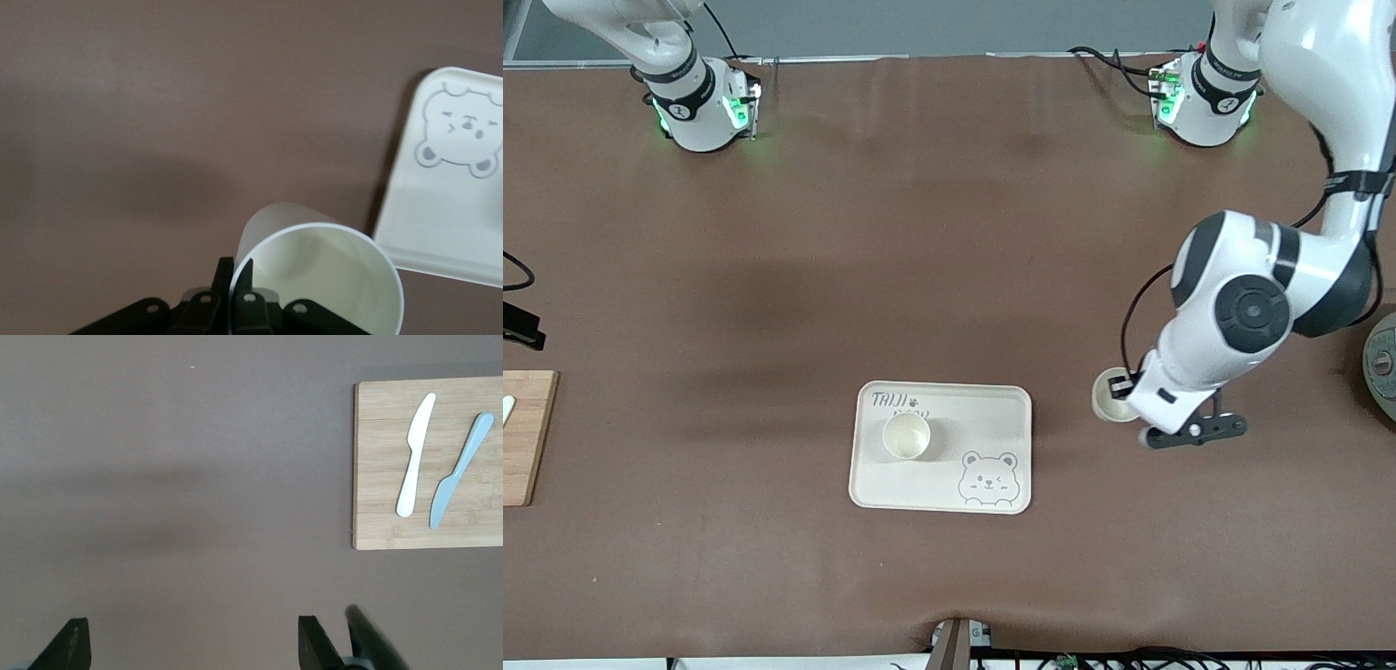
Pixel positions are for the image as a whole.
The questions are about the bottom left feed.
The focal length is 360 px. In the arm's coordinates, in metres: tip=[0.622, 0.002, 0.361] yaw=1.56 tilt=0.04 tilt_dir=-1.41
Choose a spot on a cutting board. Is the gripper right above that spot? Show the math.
Cutting board: at (378, 465)
Spot straight below the gripper: (217, 503)
Offset right in the picture ≈ 0.230 m
Offset up in the picture ≈ 0.053 m
Picture right, in the arm's axes = (cos(yaw), sin(yaw)) = (cos(1.56), sin(1.56)) = (0.011, 1.000)
Picture up, in the arm's axes = (-sin(yaw), cos(yaw)) = (-1.000, 0.011)
Move = offset right * picture right + offset up * picture up = 0.230 * (0.011, 1.000) + 0.053 * (-1.000, 0.011) = (-0.050, 0.231) m
Goal = tip + move = (0.622, 0.002) + (-0.050, 0.231) = (0.572, 0.233) m
Length of the move = sqrt((-0.050)^2 + 0.231^2) = 0.236 m
Lined up (within 0.02 m)? 0.236 >= 0.02, so no
